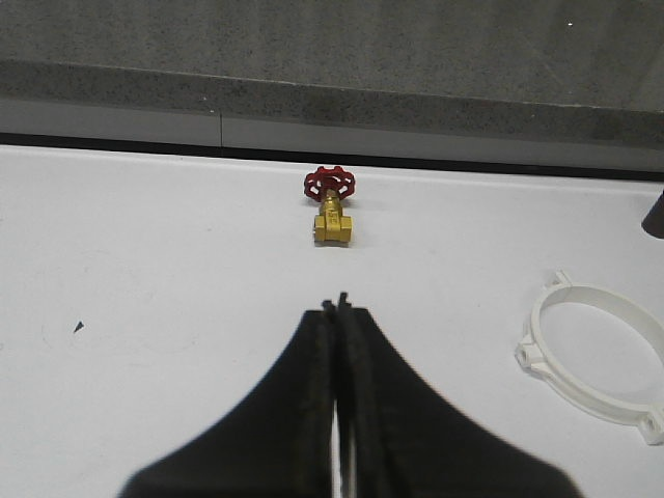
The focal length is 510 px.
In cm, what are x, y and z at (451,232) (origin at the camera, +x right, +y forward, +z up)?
(12.1, 51.8, -0.7)

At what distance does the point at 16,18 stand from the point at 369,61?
38.6 centimetres

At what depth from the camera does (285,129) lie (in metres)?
0.557

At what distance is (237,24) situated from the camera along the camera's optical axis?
589 millimetres

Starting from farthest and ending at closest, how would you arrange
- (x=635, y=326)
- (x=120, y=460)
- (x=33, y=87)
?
(x=33, y=87) > (x=635, y=326) > (x=120, y=460)

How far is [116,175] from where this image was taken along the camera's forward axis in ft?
1.728

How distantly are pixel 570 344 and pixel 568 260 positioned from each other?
10.8cm

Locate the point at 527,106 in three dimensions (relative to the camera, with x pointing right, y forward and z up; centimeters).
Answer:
(20.7, 54.4, 12.7)

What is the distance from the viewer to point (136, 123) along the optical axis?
543 mm

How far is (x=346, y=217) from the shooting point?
0.482 m

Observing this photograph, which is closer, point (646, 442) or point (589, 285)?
point (646, 442)

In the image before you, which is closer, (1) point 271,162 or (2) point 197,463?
(2) point 197,463

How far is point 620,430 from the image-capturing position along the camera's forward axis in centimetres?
37.0

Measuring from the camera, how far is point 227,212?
504 millimetres

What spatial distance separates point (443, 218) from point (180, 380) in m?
0.305

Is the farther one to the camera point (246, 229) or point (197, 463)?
point (246, 229)

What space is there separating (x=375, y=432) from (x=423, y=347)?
1.148 feet

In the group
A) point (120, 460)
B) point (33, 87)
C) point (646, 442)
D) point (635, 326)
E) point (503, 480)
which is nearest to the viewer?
point (503, 480)

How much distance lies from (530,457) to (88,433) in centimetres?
33.7

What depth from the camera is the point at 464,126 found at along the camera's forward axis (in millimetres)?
557

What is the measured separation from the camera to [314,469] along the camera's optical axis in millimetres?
62

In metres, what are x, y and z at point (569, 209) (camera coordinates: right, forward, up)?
(0.262, 0.569, 0.019)

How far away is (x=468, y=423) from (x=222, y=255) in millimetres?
404
